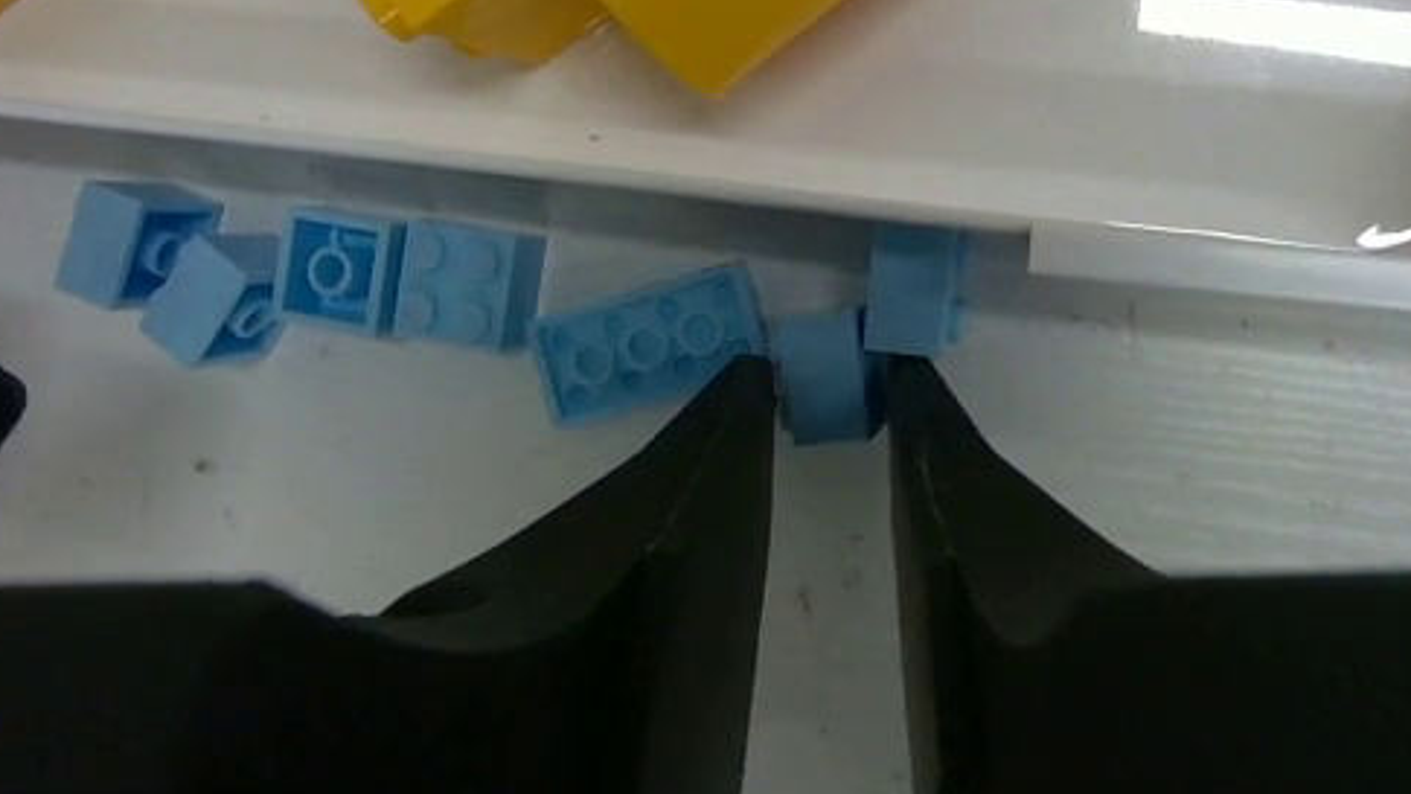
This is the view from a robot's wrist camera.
lens-to-small blue brick at pixel [653, 344] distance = 0.155 m
the small blue lego at pixel [466, 277] width (real) = 0.018 m
the small blue brick at pixel [653, 344] width estimate = 0.015 m
measured depth of the small blue lego at pixel [466, 277] = 0.153 m
